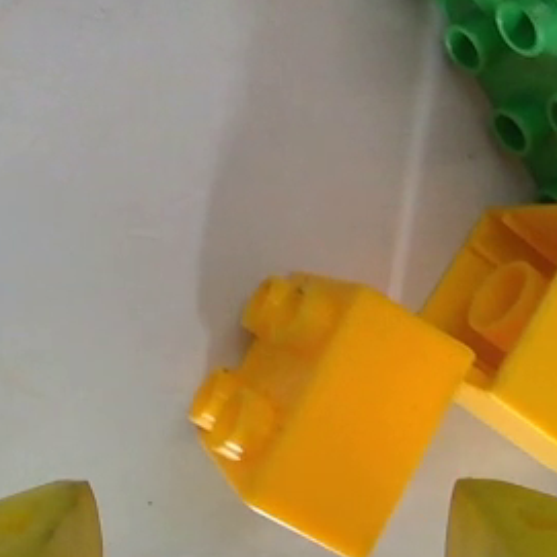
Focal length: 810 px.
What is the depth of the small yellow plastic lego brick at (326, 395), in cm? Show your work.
True size ~ 3.2 cm
Edge pixels: (261, 514), (382, 295)
Size in the image = sqrt((382 - 261)**2 + (514 - 295)**2) = 250 px
Depth = focal length * true size / size in the image = 810 * 3.2 / 250 = 10.4 cm
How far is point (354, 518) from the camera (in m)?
0.10
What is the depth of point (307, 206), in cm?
13.3
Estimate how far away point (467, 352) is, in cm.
10.6
